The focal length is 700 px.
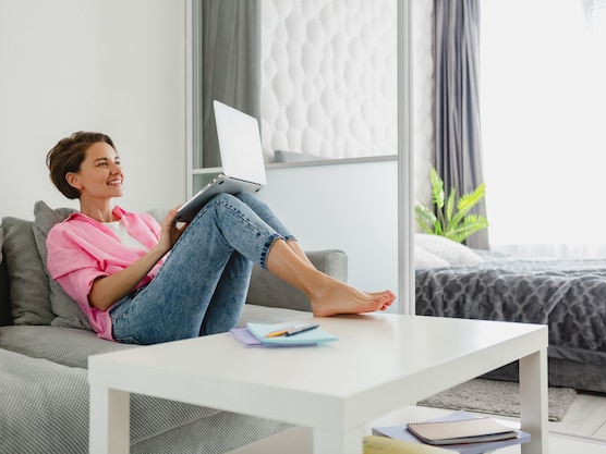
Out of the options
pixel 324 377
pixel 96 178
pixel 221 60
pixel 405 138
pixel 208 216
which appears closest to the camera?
pixel 324 377

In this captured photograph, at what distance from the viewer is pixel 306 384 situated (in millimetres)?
962

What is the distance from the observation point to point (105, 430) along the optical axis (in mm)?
1140

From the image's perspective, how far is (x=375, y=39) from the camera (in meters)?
3.04

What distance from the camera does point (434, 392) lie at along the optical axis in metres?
1.11

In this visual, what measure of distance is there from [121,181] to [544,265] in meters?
2.45

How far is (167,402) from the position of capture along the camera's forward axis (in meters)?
1.59

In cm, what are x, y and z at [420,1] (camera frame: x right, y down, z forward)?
(96, -185, 578)

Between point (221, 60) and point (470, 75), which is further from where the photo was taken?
point (470, 75)

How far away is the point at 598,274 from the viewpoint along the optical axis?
127 inches

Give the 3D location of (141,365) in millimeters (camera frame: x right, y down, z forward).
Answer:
(-255, 218, 1107)

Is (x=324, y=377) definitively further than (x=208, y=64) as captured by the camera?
No

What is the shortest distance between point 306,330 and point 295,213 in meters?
1.94

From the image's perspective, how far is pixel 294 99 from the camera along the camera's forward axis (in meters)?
3.25

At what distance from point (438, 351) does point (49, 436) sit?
783 mm

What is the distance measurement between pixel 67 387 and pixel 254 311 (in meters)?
1.02

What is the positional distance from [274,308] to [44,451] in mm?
1301

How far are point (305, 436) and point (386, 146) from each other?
1708 mm

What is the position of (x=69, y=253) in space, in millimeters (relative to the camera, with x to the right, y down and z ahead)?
(-699, 78, 2099)

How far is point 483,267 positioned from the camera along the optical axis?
368cm

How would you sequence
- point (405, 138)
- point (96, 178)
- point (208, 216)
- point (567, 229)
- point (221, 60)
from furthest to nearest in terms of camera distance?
point (567, 229)
point (221, 60)
point (405, 138)
point (96, 178)
point (208, 216)

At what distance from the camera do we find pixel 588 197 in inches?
208
